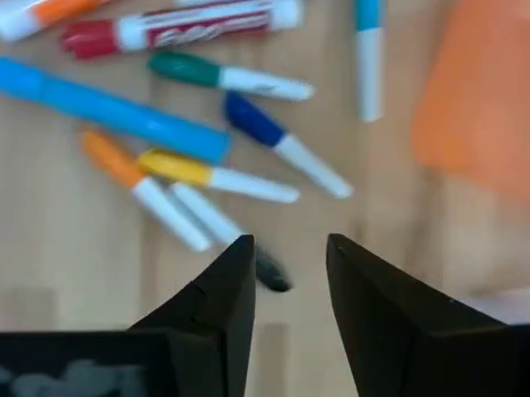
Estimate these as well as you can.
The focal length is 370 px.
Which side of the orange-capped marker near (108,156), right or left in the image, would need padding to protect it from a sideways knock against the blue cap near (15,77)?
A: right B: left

B

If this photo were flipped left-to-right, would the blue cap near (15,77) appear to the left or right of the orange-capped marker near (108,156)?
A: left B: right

B

